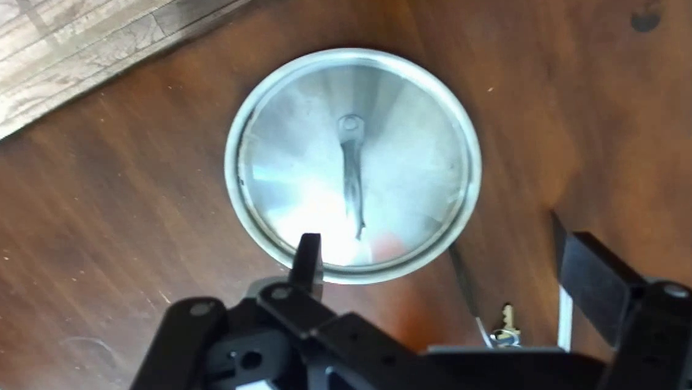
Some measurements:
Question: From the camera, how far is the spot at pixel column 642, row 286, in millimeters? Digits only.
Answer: 120

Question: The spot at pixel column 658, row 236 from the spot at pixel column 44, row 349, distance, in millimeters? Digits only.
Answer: 563

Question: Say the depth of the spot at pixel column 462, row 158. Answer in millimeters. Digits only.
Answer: 335

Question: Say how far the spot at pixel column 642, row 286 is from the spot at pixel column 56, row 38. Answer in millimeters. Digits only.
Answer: 1304

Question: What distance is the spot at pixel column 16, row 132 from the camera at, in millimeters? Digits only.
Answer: 344

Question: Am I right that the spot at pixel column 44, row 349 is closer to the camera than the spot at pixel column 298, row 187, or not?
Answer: no

